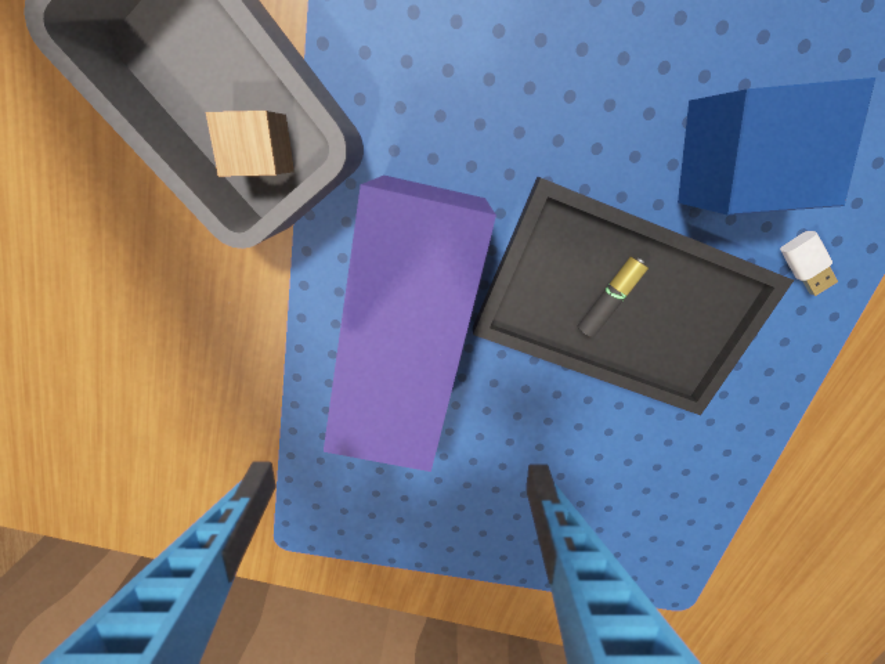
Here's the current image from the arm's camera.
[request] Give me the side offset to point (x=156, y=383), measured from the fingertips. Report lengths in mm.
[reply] 156 mm to the left.
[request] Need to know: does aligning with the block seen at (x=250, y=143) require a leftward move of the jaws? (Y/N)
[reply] Y.
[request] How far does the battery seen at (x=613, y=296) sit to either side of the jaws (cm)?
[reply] 9.9 cm to the right.
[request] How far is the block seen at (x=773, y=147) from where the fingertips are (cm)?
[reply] 18.1 cm.
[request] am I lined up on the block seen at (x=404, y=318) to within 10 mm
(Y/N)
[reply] N.
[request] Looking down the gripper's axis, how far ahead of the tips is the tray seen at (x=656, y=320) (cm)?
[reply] 11.6 cm.
